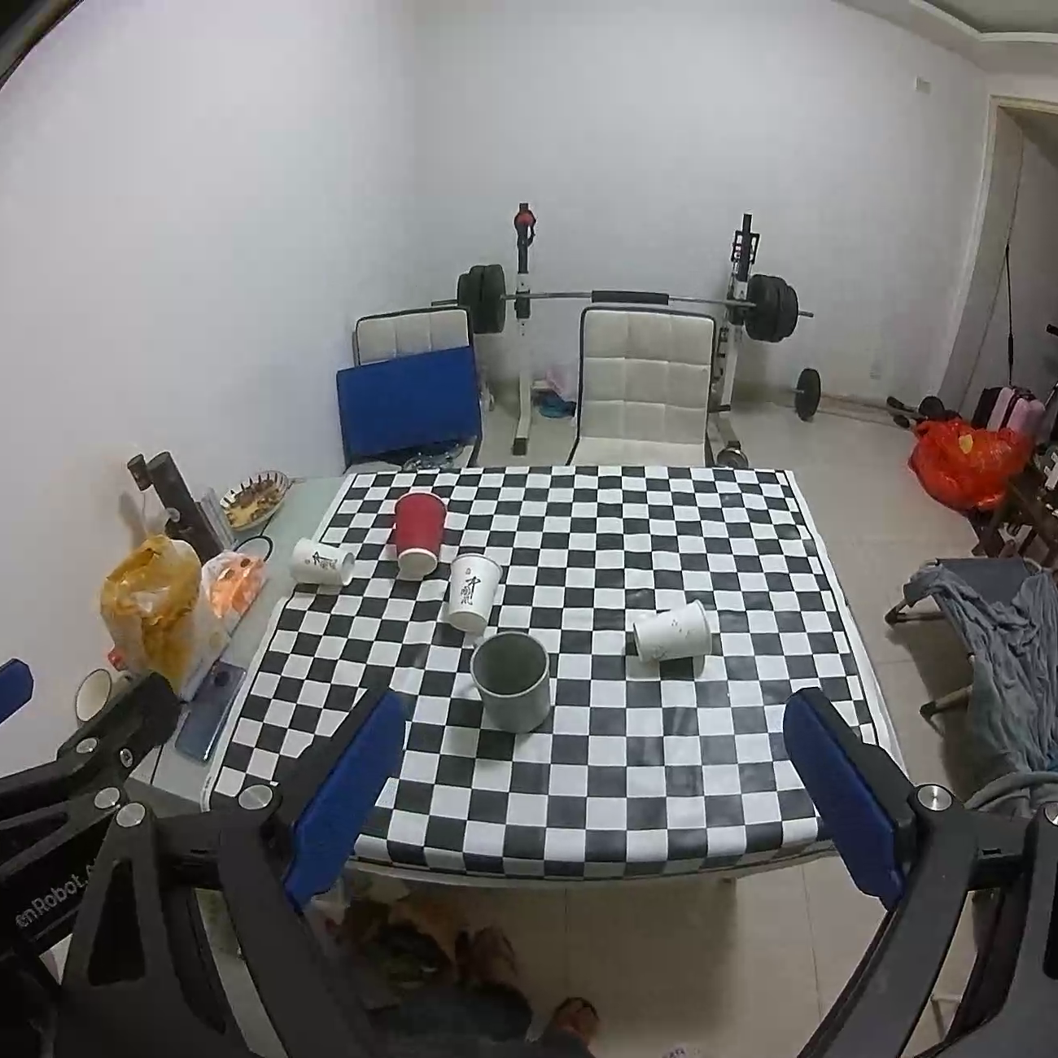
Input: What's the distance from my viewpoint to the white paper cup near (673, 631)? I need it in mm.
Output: 625 millimeters
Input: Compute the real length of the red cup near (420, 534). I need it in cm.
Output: 14.3 centimeters
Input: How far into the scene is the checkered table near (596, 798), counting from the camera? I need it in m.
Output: 0.527 meters
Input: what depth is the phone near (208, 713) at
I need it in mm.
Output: 552 millimeters
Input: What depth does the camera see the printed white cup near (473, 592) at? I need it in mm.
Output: 668 millimeters
